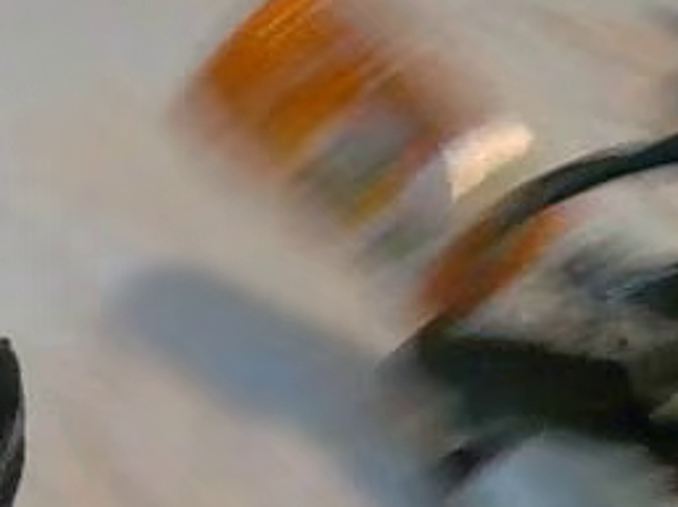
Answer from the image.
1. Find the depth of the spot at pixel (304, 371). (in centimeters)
32.2 centimeters
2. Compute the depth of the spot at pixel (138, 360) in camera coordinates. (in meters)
0.309 meters
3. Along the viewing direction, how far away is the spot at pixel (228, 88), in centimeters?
27.9 centimeters
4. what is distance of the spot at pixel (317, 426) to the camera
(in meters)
0.309 meters
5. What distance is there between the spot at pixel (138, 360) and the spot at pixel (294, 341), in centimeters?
4.9 centimeters
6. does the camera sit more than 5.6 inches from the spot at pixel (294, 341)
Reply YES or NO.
YES
